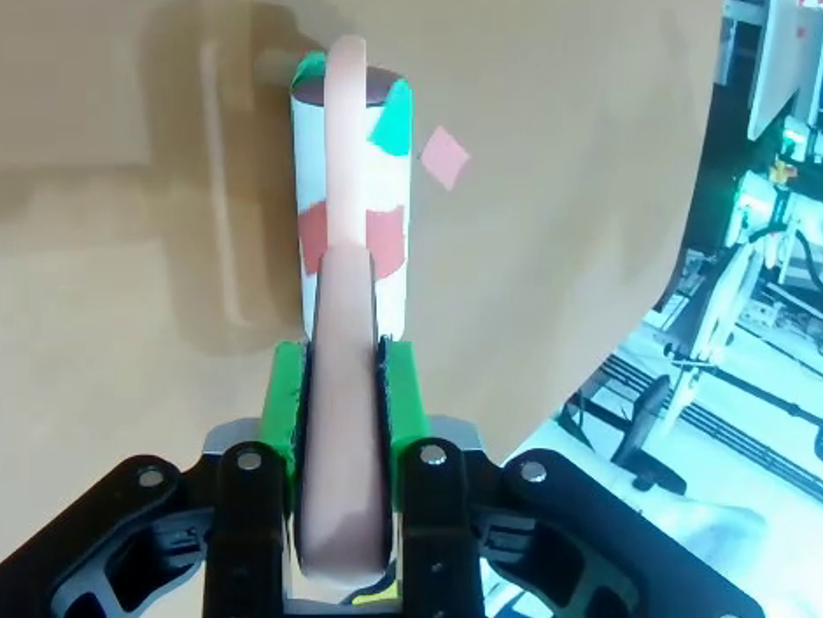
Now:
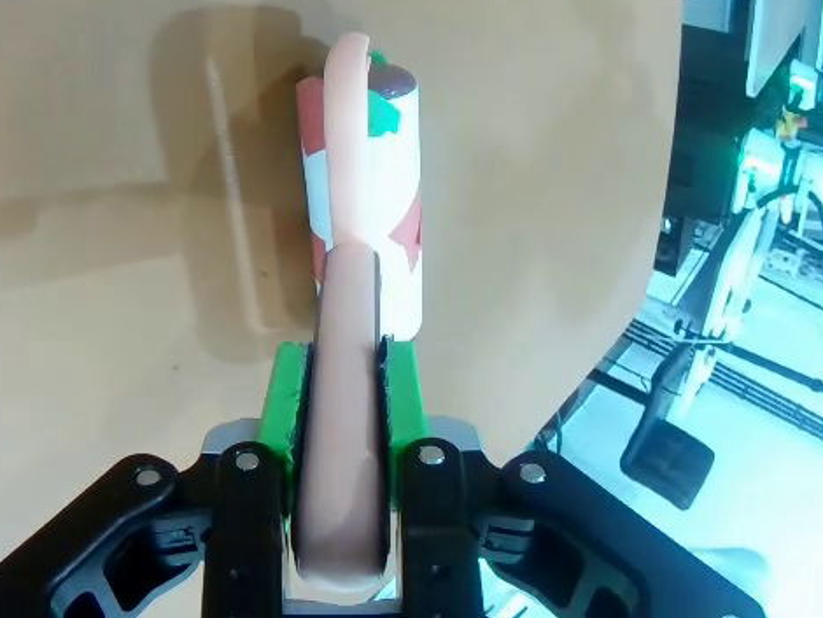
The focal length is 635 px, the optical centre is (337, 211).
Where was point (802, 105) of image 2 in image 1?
[794, 157]
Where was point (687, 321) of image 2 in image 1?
[676, 344]
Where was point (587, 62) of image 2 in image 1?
[662, 69]
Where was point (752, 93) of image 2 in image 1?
[752, 137]
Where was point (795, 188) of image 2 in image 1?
[784, 226]
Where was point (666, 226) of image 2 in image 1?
hidden
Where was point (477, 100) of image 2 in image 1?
[608, 77]
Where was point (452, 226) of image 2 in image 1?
[584, 164]
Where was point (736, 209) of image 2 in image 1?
[728, 243]
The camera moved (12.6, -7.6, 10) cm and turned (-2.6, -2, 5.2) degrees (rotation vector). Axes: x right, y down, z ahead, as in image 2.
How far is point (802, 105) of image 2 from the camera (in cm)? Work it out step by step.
In image 1: (794, 157)
Lens distortion: too large to triangulate
Depth by eye ≈ 170.0 cm
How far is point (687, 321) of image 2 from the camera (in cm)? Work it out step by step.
In image 1: (676, 344)
Lens distortion: too large to triangulate
Depth by eye ≈ 151.2 cm
